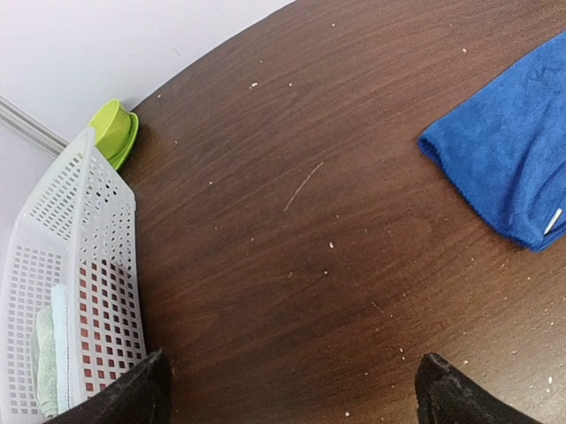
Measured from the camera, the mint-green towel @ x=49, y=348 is 24.9 cm away.
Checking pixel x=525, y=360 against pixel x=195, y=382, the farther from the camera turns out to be pixel x=195, y=382.
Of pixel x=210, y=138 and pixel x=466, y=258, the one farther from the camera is pixel x=210, y=138.
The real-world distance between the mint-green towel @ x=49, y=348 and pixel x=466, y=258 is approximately 43.1 cm.
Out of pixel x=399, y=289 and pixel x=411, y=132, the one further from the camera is pixel x=411, y=132.
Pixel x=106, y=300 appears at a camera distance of 22.1 cm.
